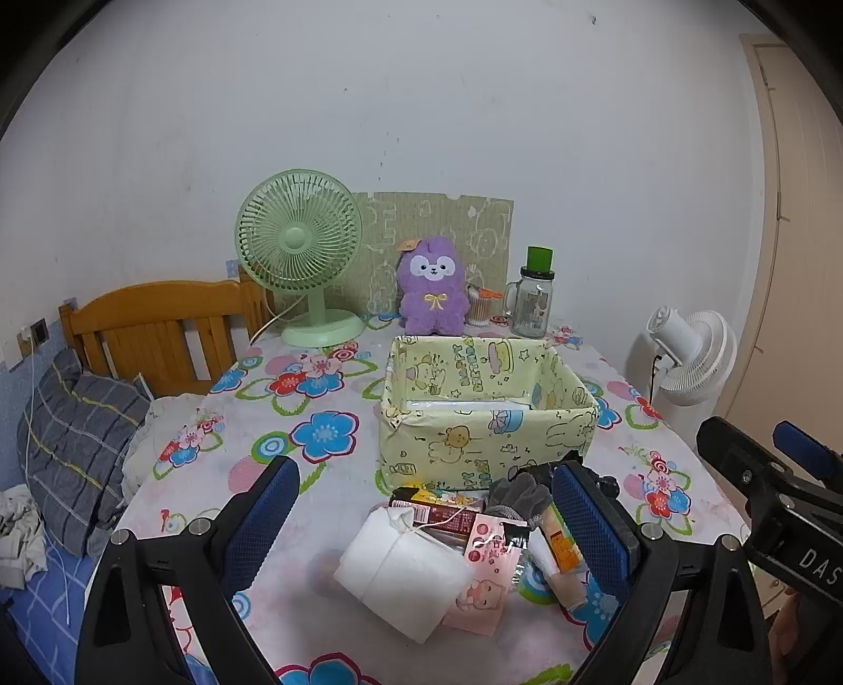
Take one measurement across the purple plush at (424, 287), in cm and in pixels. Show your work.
Real size ≈ 12.9 cm
Edges: (401, 289), (464, 284)
Size in pixels = √((464 - 401)² + (289 - 284)²) = 63 px
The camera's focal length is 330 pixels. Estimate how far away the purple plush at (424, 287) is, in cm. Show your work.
Depth = focal length · real size / size in pixels = 330 · 12.9 / 63 = 67.6 cm
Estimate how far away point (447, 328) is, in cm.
63.8
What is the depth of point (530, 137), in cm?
57.8
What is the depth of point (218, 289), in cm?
65.6
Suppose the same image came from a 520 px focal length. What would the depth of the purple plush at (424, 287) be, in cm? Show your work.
Depth = focal length · real size / size in pixels = 520 · 12.9 / 63 = 106.5 cm
